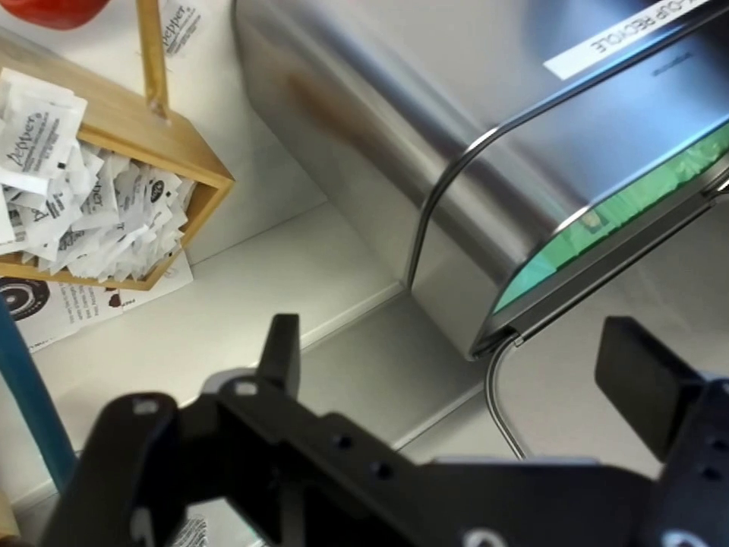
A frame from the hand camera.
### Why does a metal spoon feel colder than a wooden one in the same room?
Metal conducts heat away from your hand faster than wood does.

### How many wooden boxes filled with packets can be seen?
There is one wooden box filled with packets.

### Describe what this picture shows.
A black gripper is in front of a shiny metal container with something green inside, next to a wooden box full of small white packets on a pale surface.

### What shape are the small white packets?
The small white packets are flat and roughly rectangular.

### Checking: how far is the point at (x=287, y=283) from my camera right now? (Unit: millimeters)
It's about 444 mm away.

